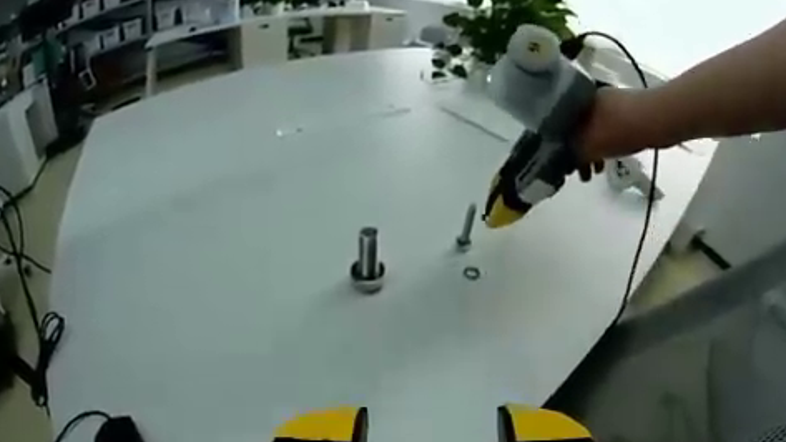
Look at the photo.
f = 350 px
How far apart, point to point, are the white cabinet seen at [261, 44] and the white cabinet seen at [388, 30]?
Approx. 124.3 cm
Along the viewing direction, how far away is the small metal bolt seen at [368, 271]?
Approx. 34.1 cm
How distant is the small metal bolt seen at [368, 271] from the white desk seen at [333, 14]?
Approx. 343.6 cm
